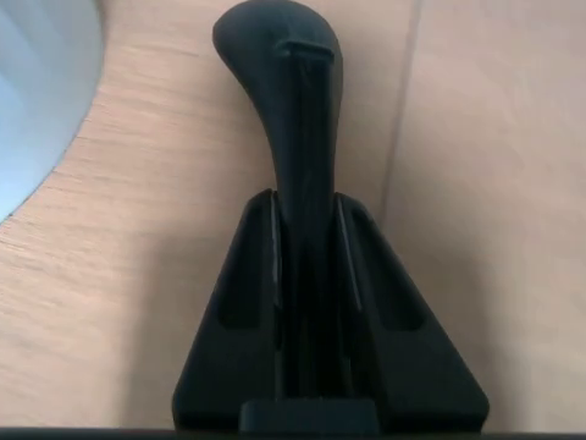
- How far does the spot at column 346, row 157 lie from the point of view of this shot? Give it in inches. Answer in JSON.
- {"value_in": 5.1}
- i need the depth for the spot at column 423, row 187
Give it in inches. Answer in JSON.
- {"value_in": 4.9}
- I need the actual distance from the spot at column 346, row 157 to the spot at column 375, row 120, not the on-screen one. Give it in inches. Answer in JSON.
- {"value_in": 0.6}
